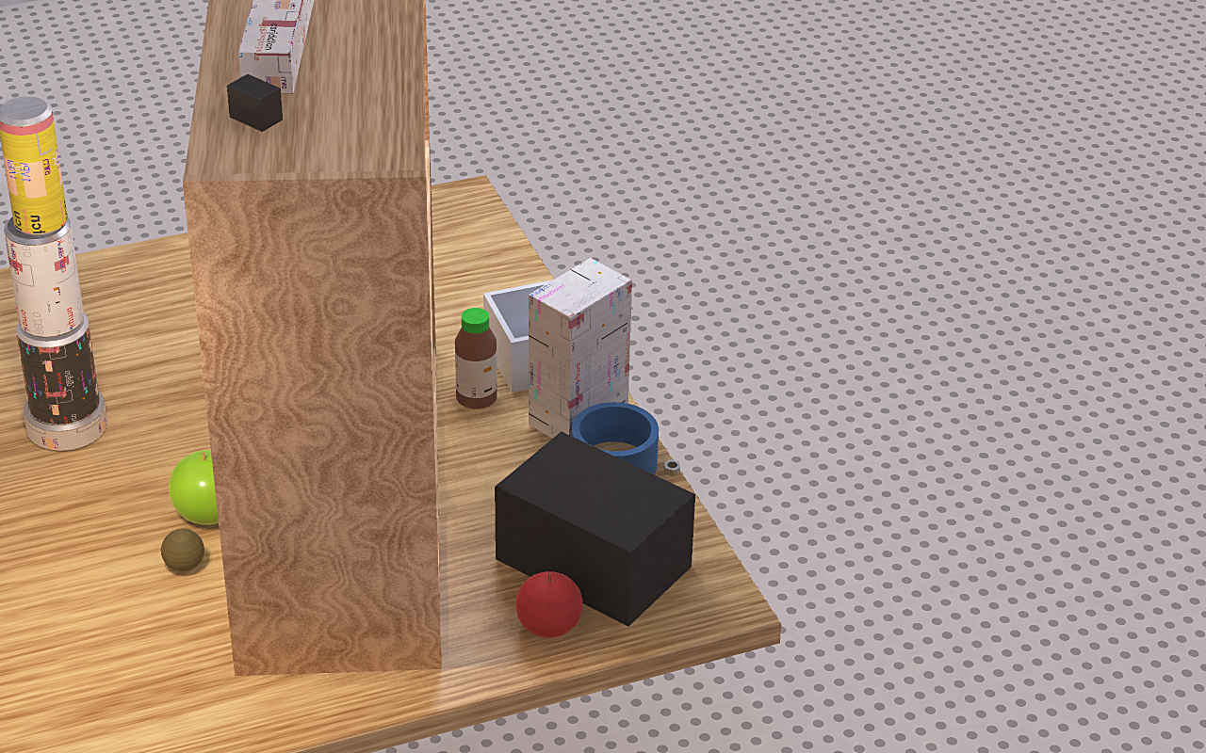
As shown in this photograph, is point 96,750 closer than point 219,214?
No

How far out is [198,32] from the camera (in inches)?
189.65

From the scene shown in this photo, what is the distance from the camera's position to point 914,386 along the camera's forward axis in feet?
12.804

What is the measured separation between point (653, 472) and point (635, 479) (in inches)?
6.07

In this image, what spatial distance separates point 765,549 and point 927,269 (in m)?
0.828

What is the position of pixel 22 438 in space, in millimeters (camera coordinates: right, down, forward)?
(-621, 66, 2511)

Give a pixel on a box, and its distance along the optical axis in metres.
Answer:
[578, 344], 2.440 metres

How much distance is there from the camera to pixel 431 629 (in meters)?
2.210

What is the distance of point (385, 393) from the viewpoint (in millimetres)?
2039

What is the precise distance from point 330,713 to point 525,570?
10.44 inches

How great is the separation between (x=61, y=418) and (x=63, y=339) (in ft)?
0.322

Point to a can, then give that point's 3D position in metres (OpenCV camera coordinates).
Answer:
(59, 376), at (-0.562, 0.000, 2.430)

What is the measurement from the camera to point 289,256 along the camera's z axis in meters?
1.946

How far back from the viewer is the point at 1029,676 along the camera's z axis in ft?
11.022

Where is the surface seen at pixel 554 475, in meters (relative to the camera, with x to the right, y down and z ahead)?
(-0.048, 0.098, 2.324)

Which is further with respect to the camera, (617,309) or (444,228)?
(444,228)

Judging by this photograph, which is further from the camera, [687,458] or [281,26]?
[687,458]

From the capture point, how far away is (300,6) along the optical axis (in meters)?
2.052

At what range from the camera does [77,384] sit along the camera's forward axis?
2.447 m
